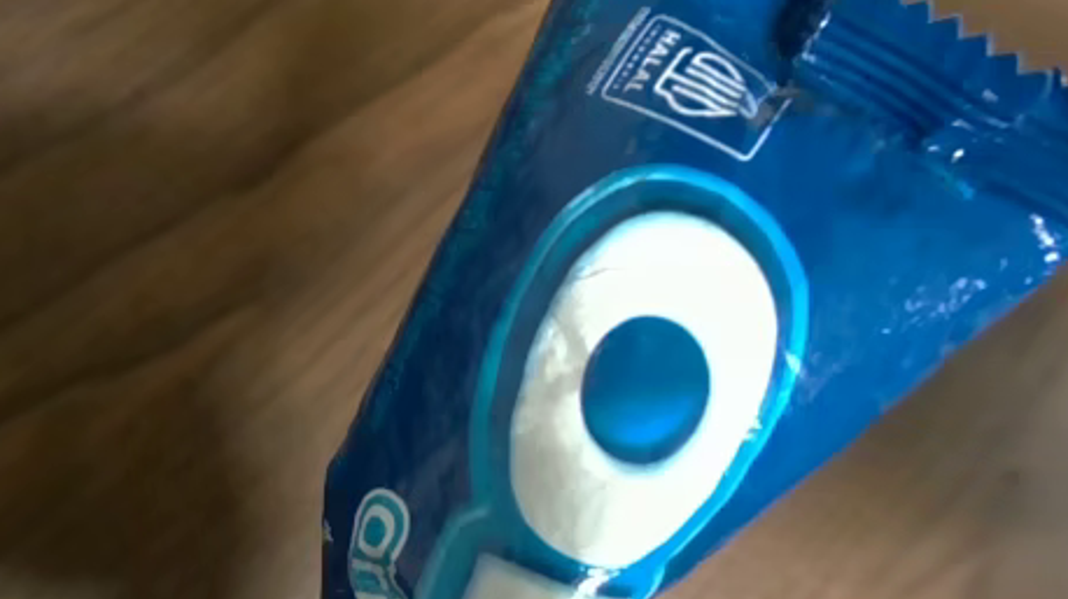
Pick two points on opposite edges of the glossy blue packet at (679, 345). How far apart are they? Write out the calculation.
Physical span ~ 4.2 cm
Endpoints: (493, 137), (799, 480)
Span in pixels = sqrt((799 - 493)**2 + (480 - 137)**2) = 460 px
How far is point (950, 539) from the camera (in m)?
0.21
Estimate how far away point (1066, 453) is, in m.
0.23
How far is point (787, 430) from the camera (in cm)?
6.2
